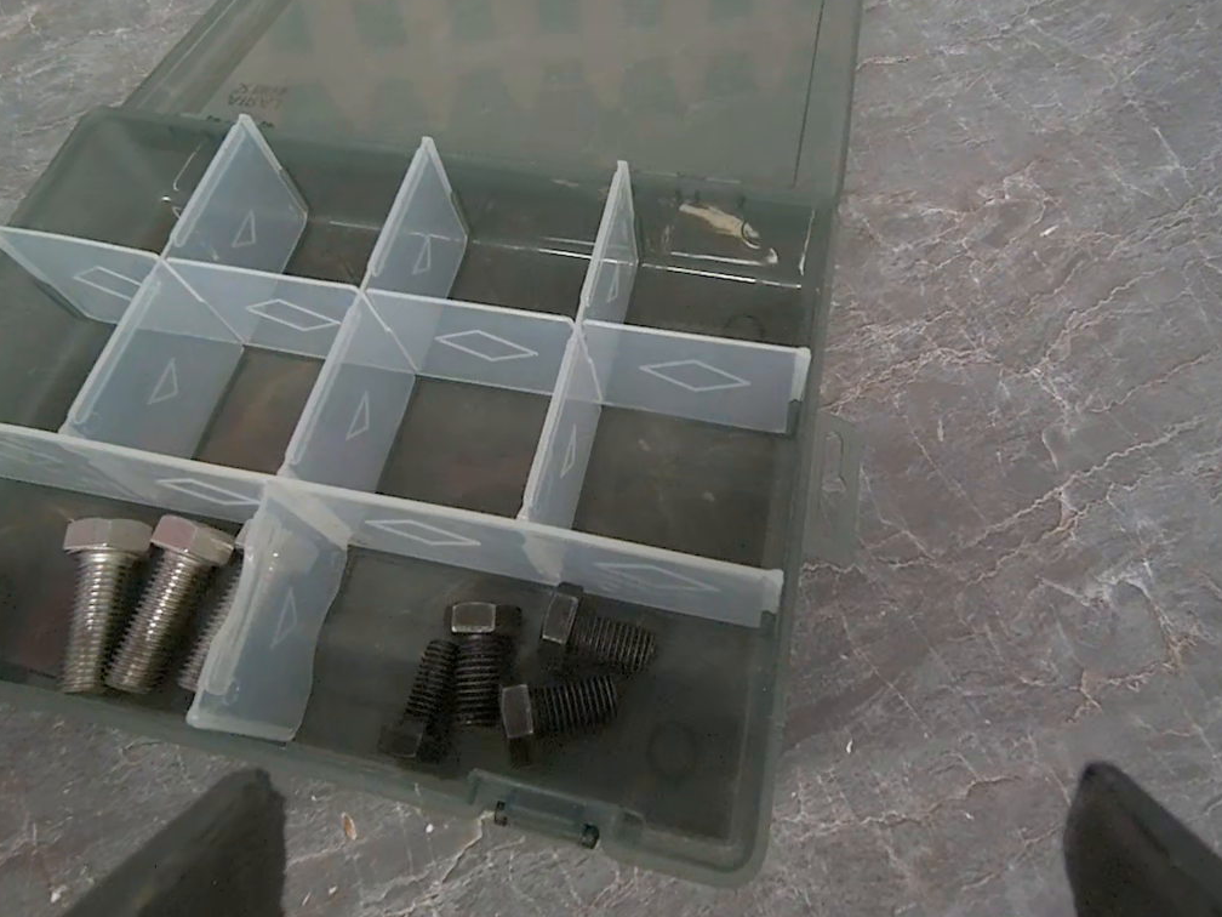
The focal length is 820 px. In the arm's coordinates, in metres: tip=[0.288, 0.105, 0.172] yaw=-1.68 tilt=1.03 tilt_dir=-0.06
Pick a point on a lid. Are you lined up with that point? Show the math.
Lid: at (553, 32)
Spot straight below the gripper: (705, 871)
Offset right in the picture ≈ -0.067 m
Offset up in the picture ≈ 0.336 m
Picture right, in the arm's axes = (cos(yaw), sin(yaw)) = (cos(-1.68), sin(-1.68)) = (-0.109, -0.994)
Picture up, in the arm's axes = (-sin(yaw), cos(yaw)) = (0.994, -0.109)
Move = offset right * picture right + offset up * picture up = -0.067 * (-0.109, -0.994) + 0.336 * (0.994, -0.109) = (0.341, 0.030) m
Target = tip + move = (0.288, 0.105) + (0.341, 0.030) = (0.629, 0.135) m
Distance to move = sqrt(0.341^2 + 0.030^2) = 0.342 m
Lined up (within 0.02 m)? 0.342 >= 0.02, so no
